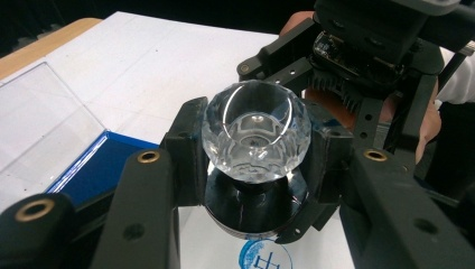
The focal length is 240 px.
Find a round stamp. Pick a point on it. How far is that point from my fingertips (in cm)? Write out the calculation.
Where the fingertips would meet: at (248, 124), depth ≈ 10.8 cm
Round stamp: at (262, 254), depth ≈ 19.5 cm
Ahead = object depth − fingertip depth = 19.5 − 10.8 = 8.7 cm
Right of the fingertips ≈ 1.5 cm
Down from the fingertips ≈ 10.1 cm
Straight-line distance = √(ahead² + right² + down²) = √(8.7² + 1.5² + 10.1²) = 13.4 cm
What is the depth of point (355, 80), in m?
0.13
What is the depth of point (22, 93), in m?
0.20
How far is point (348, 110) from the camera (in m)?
0.15
